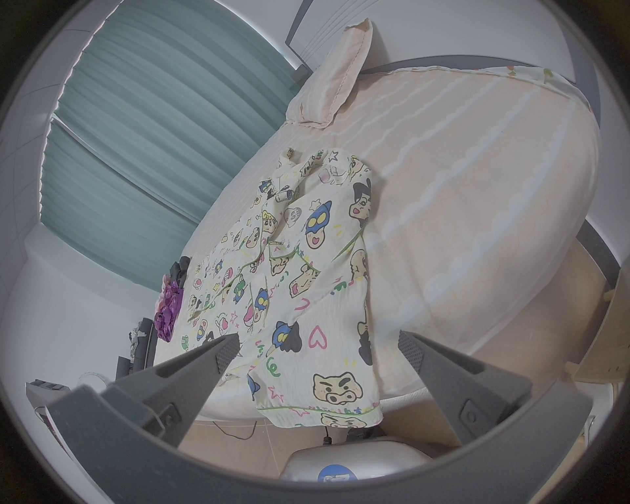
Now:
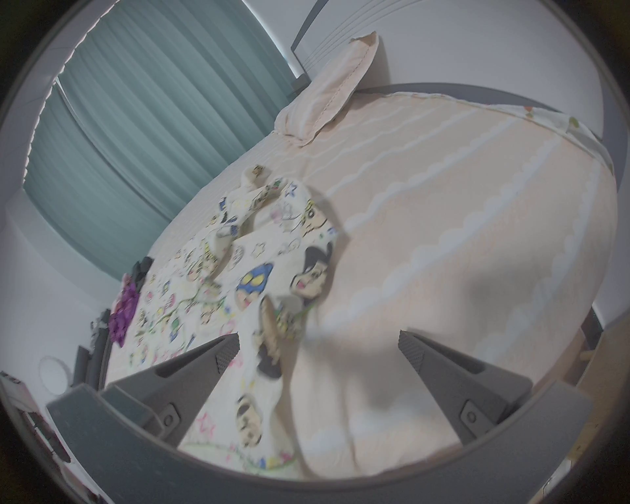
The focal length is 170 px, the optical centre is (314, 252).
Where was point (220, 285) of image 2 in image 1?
[282, 242]
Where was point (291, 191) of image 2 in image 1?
[333, 157]
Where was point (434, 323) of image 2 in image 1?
[461, 212]
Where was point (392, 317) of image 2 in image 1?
[432, 215]
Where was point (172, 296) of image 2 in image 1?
[229, 269]
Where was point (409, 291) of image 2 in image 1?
[439, 198]
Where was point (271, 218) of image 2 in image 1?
[320, 181]
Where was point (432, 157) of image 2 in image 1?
[438, 117]
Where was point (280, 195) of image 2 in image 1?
[323, 163]
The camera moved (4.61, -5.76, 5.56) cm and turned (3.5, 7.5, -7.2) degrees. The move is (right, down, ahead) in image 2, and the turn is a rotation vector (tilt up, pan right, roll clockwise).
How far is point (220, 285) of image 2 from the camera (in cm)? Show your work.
Match in image 1: (282, 242)
Lens distortion: too large to triangulate
Depth by eye ≈ 20.5 cm
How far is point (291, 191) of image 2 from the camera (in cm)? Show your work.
Match in image 1: (333, 157)
Lens distortion: too large to triangulate
Depth by eye ≈ 21.7 cm
